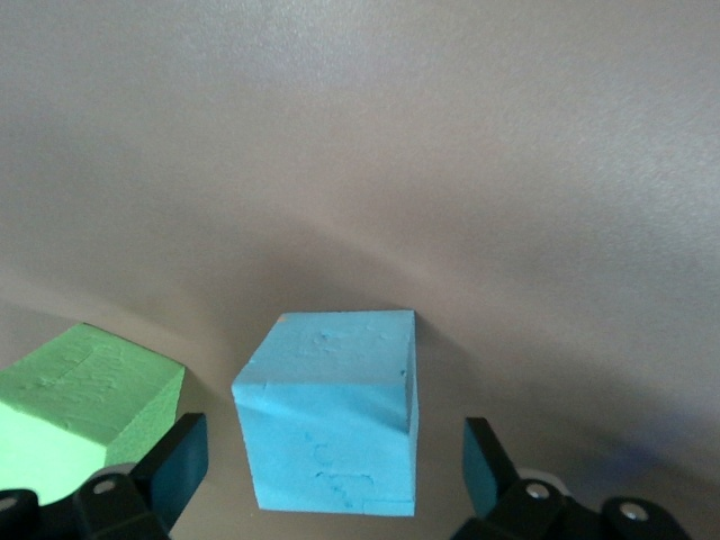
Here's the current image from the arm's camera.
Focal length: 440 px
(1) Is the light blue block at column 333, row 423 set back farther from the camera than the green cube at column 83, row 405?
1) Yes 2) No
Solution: 2) No
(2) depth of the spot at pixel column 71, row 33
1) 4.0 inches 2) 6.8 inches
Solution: 2) 6.8 inches
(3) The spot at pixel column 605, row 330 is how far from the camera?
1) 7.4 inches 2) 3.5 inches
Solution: 1) 7.4 inches
